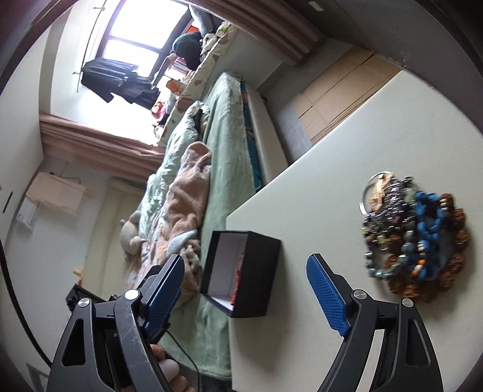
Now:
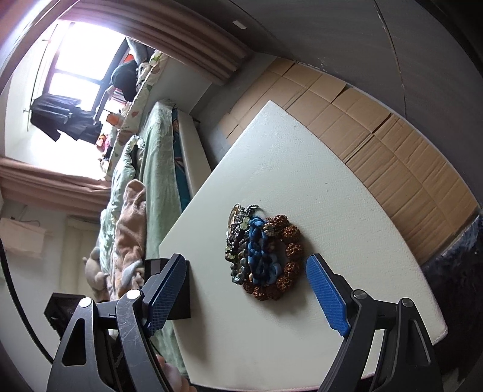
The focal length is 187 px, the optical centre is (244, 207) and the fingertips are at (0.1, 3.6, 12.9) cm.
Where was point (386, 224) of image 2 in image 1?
out of view
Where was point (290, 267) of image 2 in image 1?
[459, 259]
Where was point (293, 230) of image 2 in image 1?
[463, 214]
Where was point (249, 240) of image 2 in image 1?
[418, 219]
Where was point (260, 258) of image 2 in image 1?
[433, 244]
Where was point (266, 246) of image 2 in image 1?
[440, 229]
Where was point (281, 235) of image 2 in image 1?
[454, 217]
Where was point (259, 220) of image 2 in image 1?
[433, 194]
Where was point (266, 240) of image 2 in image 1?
[442, 221]
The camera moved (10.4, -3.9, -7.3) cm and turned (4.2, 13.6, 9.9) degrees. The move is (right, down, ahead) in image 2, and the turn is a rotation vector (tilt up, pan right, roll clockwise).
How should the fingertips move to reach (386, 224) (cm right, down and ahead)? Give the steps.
Match in image 1: out of view, so can't triangulate
Depth ≈ 11.9 cm
Right of the camera ≈ 11.6 cm
Down from the camera ≈ 1.4 cm
Offset = (right, down, depth) - fingertips = (11.6, 1.4, 11.9) - (0.1, 3.6, 12.9) = (11.5, -2.2, -1.0) cm
Would closing now pinch that exact spot? no
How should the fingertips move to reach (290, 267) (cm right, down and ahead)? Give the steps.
Match in image 1: (459, 259)
Lens distortion: too large to triangulate
Depth ≈ 16.7 cm
Right of the camera ≈ 4.4 cm
Down from the camera ≈ 5.6 cm
Offset = (right, down, depth) - fingertips = (4.4, 5.6, 16.7) - (0.1, 3.6, 12.9) = (4.3, 2.0, 3.8) cm
Would closing now pinch that exact spot? no
